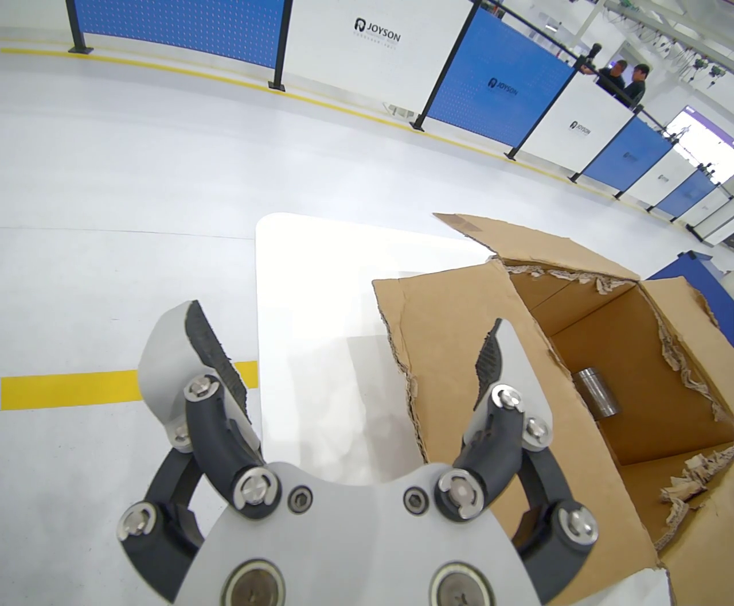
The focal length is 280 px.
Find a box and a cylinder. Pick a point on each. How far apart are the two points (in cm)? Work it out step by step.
Box: pixel (458, 343), depth ≈ 20.9 cm
Cylinder: pixel (597, 390), depth ≈ 37.9 cm
Offset across the image ≈ 28.6 cm
Depth offset = 37.9 − 20.9 = 17.0 cm
Total distance = √(offset across the image² + depth offset²) = √(28.6² + 17.0²) = 33.3 cm
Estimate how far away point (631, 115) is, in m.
3.38
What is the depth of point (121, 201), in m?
1.12
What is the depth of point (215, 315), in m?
0.99
